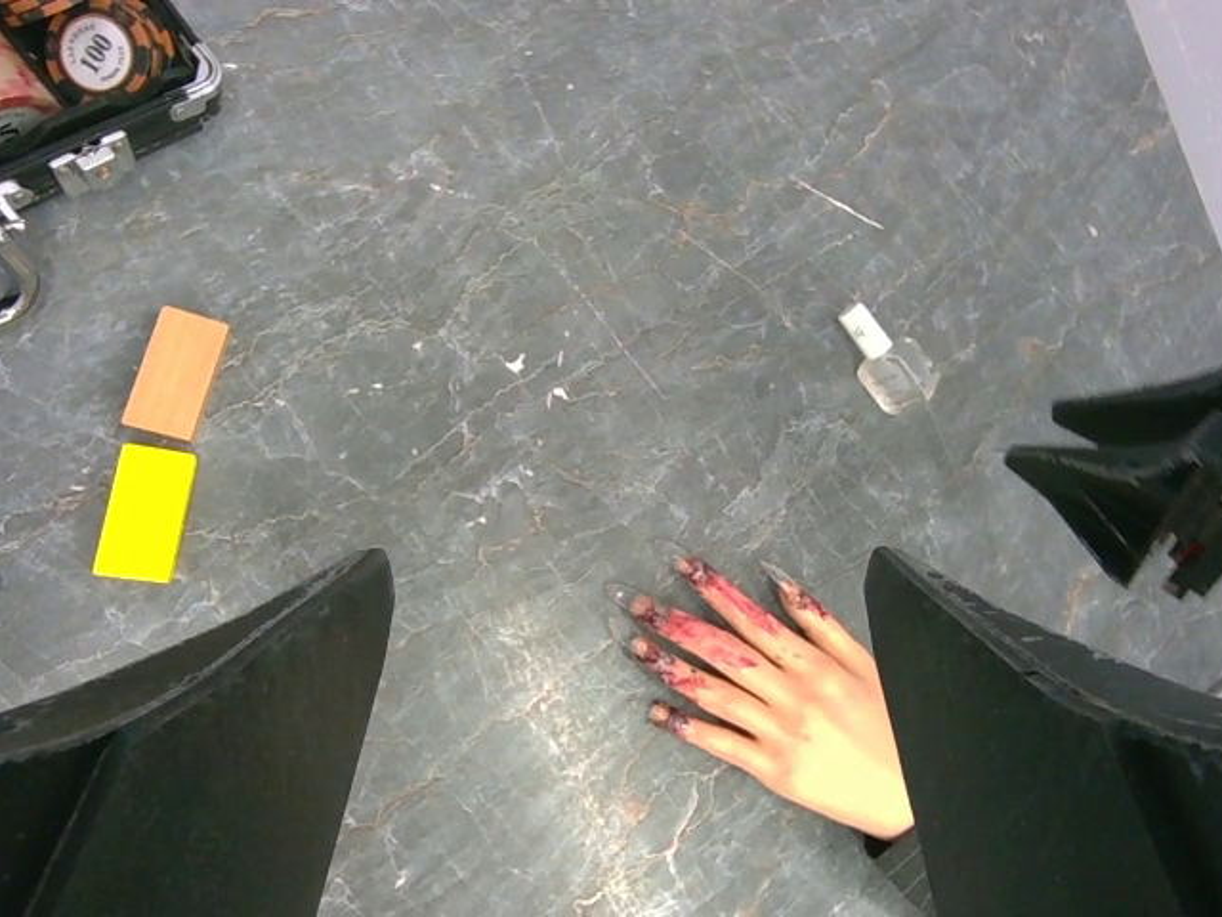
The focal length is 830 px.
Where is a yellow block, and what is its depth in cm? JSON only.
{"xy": [155, 476], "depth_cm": 31.1}
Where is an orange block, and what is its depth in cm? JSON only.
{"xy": [188, 335], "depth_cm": 32.3}
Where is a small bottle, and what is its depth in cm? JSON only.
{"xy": [896, 377], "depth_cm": 48.8}
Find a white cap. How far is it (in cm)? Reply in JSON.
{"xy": [858, 319], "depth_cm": 48.0}
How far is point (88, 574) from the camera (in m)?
0.307
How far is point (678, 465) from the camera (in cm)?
41.9
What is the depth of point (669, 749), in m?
0.393
